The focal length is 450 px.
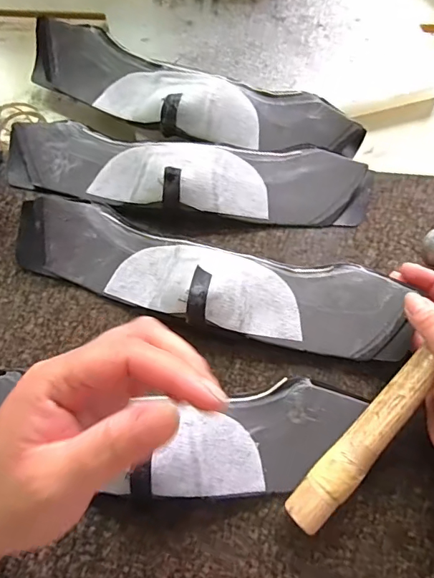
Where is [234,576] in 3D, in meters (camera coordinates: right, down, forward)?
(0.012, 0.192, 0.301)

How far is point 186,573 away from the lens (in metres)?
0.30

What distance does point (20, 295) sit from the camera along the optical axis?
14.64 inches

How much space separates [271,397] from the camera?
0.34 metres

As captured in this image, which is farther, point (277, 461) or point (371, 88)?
point (371, 88)

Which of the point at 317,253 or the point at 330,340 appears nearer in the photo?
the point at 330,340

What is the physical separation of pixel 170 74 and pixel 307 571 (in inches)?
16.33

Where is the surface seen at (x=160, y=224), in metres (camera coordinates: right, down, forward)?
(-0.049, -0.055, 0.385)

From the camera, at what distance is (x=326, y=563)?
11.93 inches

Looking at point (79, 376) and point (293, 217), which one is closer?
point (79, 376)

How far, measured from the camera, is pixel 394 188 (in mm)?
395

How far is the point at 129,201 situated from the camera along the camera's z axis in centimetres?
38.6

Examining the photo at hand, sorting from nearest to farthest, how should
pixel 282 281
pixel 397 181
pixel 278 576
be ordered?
pixel 278 576
pixel 282 281
pixel 397 181

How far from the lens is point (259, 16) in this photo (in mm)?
454

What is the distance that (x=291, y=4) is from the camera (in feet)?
1.50

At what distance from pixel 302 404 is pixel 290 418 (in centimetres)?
1.4

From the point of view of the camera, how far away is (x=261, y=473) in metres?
0.32

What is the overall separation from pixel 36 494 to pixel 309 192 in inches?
12.16

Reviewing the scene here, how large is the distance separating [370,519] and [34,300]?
0.988ft

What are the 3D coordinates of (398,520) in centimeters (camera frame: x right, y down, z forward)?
(12.4, 15.8, 30.9)

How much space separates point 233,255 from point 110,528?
8.52 inches

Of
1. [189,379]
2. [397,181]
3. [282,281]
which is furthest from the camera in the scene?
[397,181]

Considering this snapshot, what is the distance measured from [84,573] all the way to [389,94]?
476mm
